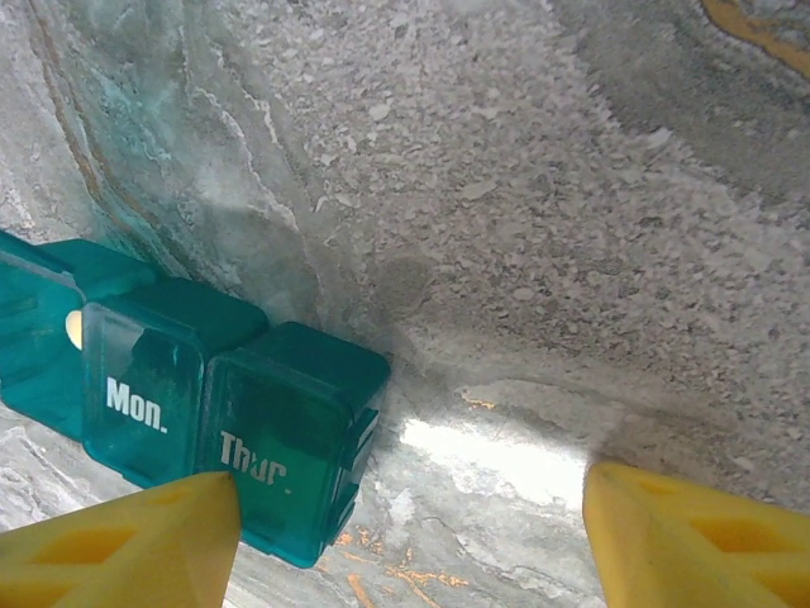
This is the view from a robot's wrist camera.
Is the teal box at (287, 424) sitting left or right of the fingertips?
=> Going by the photo, left.
